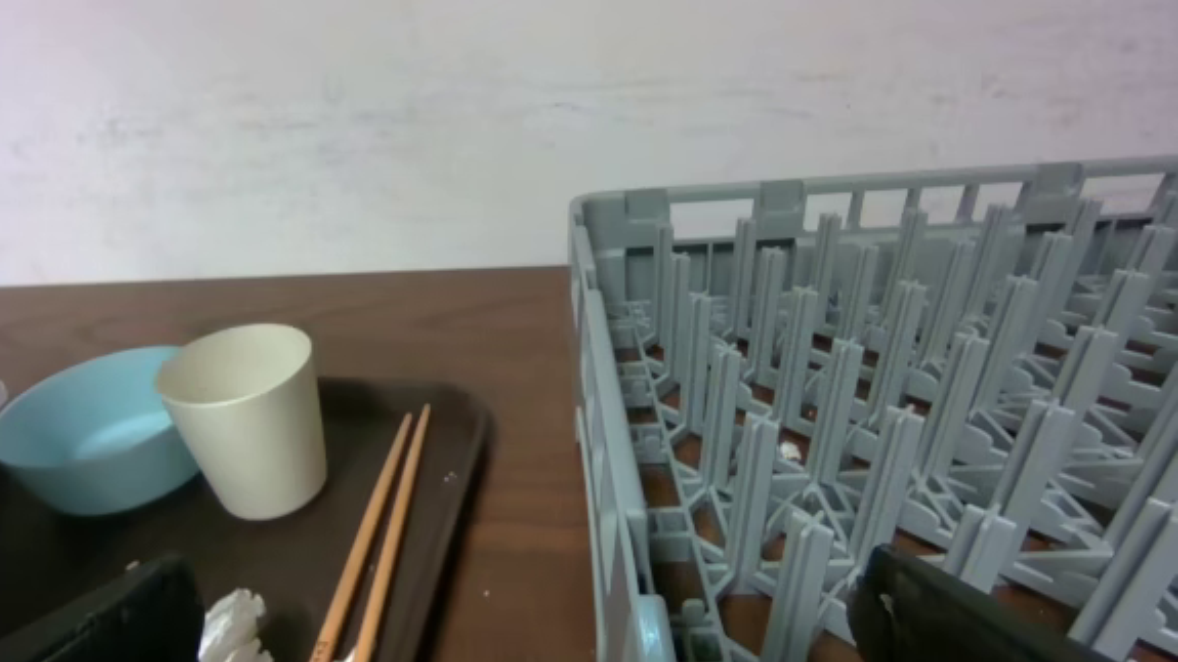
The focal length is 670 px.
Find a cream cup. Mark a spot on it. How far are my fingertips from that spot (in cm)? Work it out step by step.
Where the fingertips would meet: pixel (515, 610), depth ≈ 9.5 cm
Cream cup: pixel (248, 421), depth ≈ 30.4 cm
Ahead = object depth - fingertip depth = 30.4 - 9.5 = 20.9 cm
Right of the fingertips ≈ -12.2 cm
Down from the fingertips ≈ -1.0 cm
Total distance = sqrt(ahead^2 + right^2 + down^2) = sqrt(20.9^2 + (-12.2)^2 + (-1.0)^2) = 24.2 cm
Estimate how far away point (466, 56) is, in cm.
53.2
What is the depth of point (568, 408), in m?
0.42
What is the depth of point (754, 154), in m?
0.55
